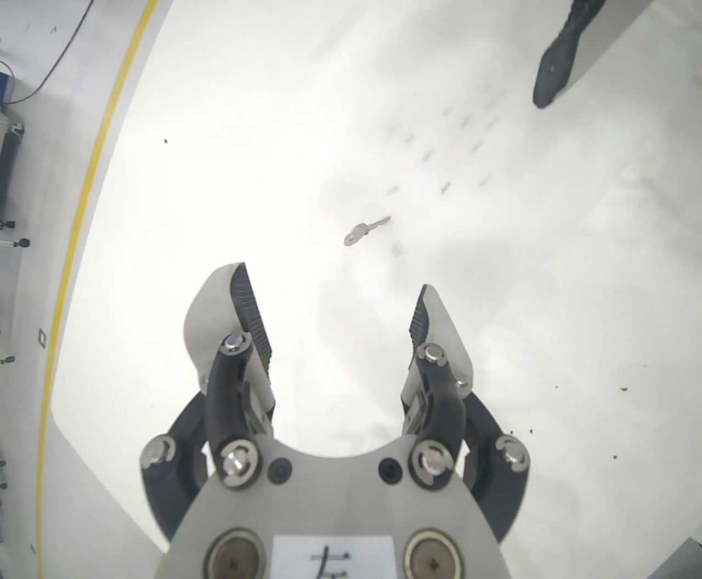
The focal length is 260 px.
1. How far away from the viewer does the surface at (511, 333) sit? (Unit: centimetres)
~16.7 cm
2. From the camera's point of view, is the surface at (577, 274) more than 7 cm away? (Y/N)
Y
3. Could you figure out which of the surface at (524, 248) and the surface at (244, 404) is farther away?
the surface at (524, 248)
